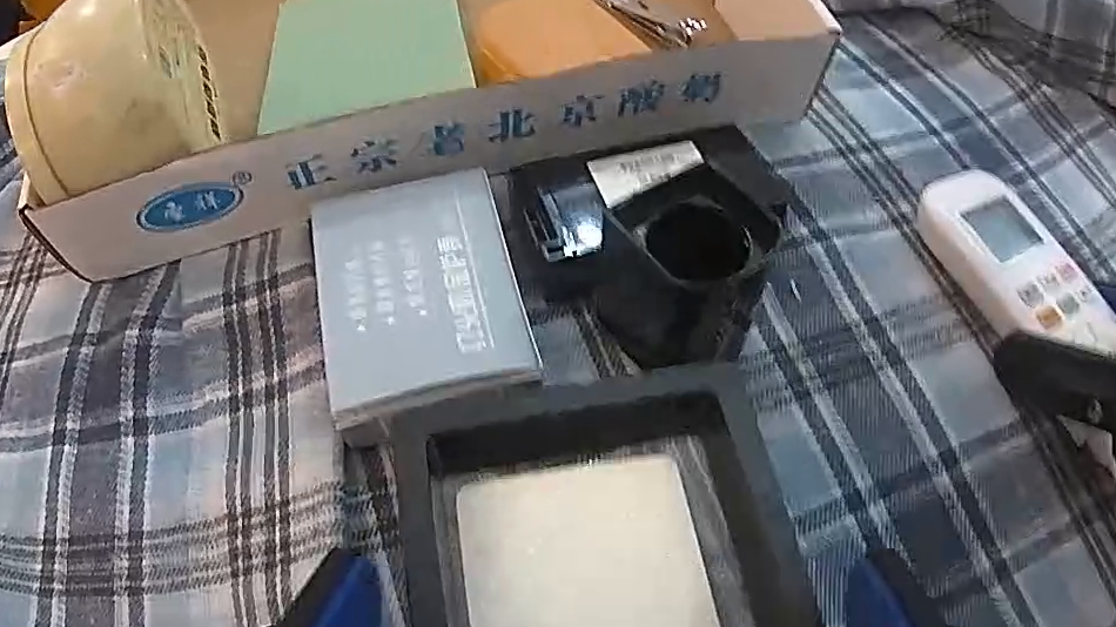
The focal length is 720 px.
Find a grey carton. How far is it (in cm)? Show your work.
Location: (421, 301)
Edge pixels: (320, 319), (511, 267)
Size in the image = √((511 - 320)² + (319 - 267)²) = 198 px
Actual size ≈ 4.6 cm
Distance from the camera = focal length · actual size / size in the image = 720 · 4.6 / 198 = 16.7 cm
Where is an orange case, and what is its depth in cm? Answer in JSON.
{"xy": [550, 42], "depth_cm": 20.7}
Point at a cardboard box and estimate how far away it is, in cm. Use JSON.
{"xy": [438, 136], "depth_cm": 18.0}
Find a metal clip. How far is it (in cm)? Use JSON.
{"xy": [650, 13], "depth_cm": 24.6}
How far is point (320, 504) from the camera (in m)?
0.153
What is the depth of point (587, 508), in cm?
13.6
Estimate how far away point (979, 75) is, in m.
0.256
